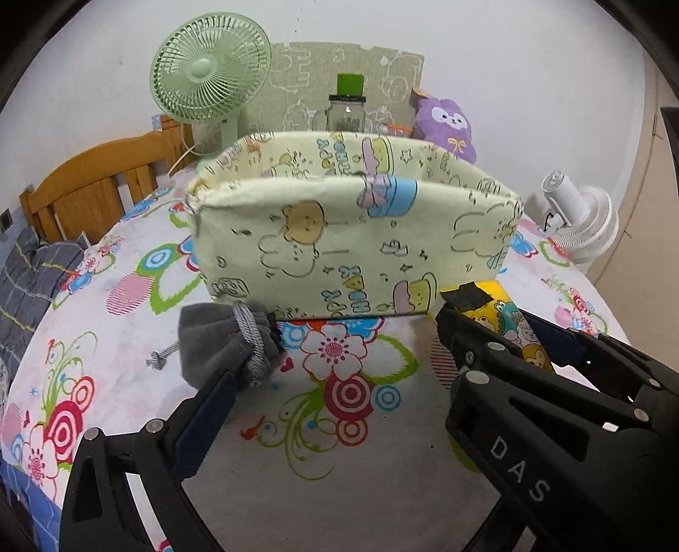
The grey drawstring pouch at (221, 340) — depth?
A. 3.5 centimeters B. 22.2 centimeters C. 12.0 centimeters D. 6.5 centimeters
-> C
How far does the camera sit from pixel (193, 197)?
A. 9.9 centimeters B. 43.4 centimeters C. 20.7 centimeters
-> A
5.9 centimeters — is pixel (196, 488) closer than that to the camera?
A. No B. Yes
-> A
